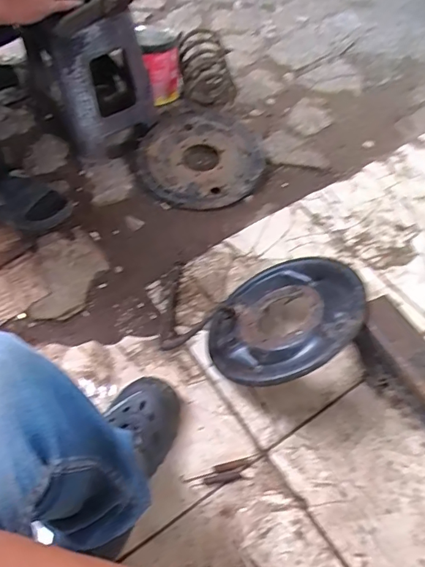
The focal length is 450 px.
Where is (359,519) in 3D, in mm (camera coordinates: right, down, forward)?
(211, 338, 650)

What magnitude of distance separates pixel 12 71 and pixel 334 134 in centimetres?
85.8

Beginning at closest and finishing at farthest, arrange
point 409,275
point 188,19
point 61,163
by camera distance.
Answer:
point 409,275 < point 61,163 < point 188,19

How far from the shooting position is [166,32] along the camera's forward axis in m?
1.25

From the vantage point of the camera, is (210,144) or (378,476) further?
(210,144)

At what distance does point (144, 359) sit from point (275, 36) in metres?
1.18

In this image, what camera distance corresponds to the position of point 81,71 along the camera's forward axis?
931 mm

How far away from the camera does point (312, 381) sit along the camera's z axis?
774mm

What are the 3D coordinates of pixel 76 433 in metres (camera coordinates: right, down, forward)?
(-0.121, 0.134, 0.405)

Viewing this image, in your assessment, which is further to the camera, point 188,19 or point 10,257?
point 188,19

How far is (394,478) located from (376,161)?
0.73 meters

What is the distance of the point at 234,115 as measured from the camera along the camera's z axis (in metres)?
1.19

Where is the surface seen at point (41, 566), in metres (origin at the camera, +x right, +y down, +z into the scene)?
(-0.093, 0.155, 0.248)

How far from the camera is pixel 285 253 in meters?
0.95

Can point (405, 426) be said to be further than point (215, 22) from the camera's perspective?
No

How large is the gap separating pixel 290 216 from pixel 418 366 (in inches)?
18.99

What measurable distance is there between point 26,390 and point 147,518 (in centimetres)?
42.9

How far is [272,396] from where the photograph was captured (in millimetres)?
768

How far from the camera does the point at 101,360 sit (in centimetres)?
80.9

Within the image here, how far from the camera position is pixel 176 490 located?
2.223ft

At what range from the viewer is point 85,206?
1027 mm

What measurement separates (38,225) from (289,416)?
2.100 ft

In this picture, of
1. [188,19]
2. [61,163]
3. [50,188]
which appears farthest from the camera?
[188,19]
